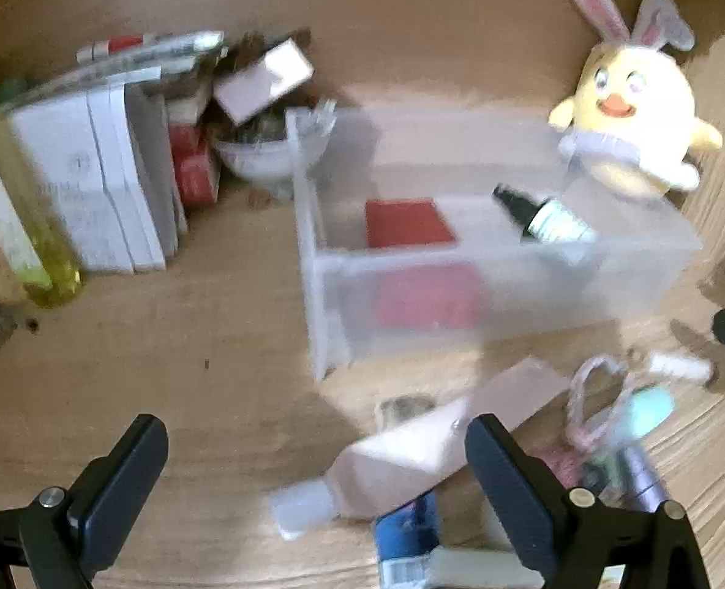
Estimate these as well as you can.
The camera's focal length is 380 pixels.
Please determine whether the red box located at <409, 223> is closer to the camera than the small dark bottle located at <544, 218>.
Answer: No
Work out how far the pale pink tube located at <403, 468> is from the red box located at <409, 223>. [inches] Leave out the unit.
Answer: 6.8
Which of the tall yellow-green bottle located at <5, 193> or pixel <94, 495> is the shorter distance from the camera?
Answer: pixel <94, 495>
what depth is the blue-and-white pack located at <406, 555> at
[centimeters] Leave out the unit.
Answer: 12.1
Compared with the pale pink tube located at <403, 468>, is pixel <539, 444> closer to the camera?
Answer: No
